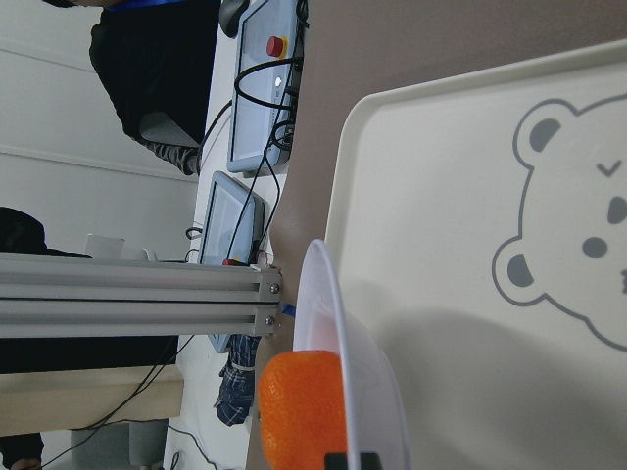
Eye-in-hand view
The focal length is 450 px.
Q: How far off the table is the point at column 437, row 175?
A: 0.0 centimetres
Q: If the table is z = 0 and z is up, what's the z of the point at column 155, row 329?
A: 11.6 centimetres
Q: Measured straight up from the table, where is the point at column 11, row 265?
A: 22.8 centimetres
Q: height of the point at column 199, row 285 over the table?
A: 8.2 centimetres
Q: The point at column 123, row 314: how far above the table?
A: 14.4 centimetres
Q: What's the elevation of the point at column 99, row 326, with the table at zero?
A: 16.2 centimetres
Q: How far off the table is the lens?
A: 20.6 centimetres
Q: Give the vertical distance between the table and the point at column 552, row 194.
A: 0.0 centimetres
